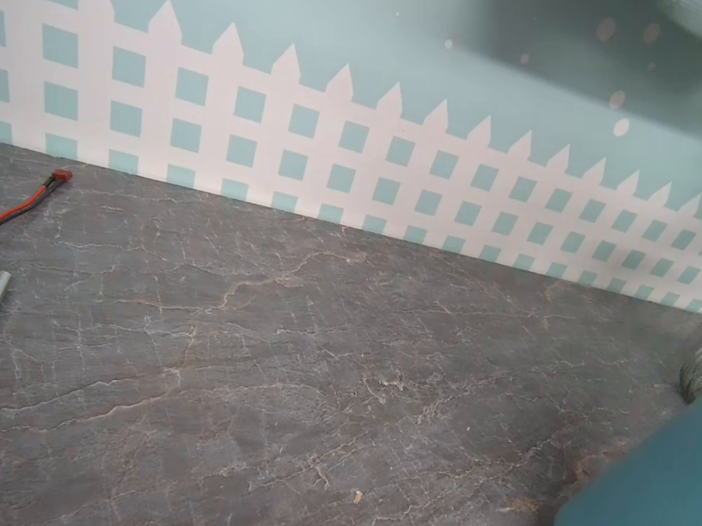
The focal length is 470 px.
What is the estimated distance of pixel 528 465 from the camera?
1.189 feet

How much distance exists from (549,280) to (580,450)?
0.980 feet

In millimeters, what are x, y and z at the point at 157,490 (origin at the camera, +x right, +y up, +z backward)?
(-107, -119, -258)

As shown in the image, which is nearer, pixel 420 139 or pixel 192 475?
pixel 192 475

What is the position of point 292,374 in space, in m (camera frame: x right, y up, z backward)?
(-0.044, -0.081, -0.359)

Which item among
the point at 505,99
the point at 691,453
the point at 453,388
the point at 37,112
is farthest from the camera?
the point at 505,99

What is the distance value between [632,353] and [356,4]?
1.614 ft

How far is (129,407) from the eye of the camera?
0.962 ft

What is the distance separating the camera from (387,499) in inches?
11.75

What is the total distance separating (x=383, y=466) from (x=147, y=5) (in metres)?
0.445

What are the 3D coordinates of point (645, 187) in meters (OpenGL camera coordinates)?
(0.417, 0.098, -0.660)

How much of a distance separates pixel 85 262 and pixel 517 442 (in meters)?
0.376

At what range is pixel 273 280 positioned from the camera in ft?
1.459

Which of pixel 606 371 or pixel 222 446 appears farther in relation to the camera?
pixel 606 371

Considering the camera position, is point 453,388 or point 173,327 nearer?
point 173,327

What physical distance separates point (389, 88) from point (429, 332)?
262 mm

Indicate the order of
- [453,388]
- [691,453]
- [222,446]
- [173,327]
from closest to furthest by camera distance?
[691,453], [222,446], [173,327], [453,388]

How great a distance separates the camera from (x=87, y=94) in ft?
1.638

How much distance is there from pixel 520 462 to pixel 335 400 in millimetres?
156

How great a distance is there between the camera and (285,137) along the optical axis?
0.550 metres

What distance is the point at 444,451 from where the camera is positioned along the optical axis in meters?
0.347

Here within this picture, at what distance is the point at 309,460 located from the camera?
0.305 meters

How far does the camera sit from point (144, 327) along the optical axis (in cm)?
34.9
